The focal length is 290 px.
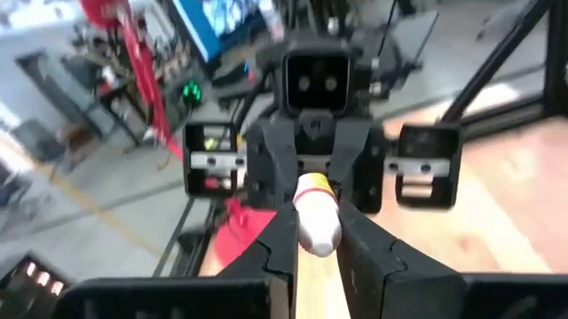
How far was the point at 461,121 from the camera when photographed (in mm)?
575

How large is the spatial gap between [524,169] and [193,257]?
0.607m

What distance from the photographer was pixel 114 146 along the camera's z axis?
4829mm

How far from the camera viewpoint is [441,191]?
0.188 metres

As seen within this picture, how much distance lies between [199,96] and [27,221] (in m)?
2.802

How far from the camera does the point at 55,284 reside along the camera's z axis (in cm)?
191.2

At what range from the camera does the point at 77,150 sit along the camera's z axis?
486.7 centimetres

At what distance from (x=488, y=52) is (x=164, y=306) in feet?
9.683

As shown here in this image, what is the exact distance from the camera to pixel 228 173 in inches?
8.34

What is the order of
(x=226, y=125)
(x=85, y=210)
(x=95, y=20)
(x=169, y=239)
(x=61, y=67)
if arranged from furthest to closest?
(x=61, y=67) > (x=85, y=210) > (x=169, y=239) > (x=95, y=20) > (x=226, y=125)

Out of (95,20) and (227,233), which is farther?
(227,233)

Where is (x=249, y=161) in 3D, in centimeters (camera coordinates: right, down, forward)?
(-2.3, -0.1, 18.3)

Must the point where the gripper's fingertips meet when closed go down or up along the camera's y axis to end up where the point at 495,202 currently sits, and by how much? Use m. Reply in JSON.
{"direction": "down", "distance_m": 0.041}

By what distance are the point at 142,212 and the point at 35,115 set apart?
3.422m

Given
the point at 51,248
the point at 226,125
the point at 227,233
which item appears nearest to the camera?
the point at 226,125

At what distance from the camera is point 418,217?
1.509 feet

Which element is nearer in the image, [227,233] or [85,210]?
[227,233]

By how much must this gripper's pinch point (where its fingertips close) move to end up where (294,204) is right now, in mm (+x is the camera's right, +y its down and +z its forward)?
(-7, -4, -4)

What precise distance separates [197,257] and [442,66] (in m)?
2.649

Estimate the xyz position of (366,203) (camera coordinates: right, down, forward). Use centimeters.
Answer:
(5.0, 2.6, 18.0)

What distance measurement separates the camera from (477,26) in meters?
2.799

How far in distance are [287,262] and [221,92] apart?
1.059 m

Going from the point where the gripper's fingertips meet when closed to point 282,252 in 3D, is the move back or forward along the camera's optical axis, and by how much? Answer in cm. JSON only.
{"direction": "back", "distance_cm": 4.1}

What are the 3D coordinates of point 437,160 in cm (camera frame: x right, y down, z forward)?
(9.8, -0.1, 18.5)

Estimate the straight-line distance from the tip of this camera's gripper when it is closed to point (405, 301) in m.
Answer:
0.059

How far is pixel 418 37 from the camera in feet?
2.875

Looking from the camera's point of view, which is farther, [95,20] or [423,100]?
[423,100]
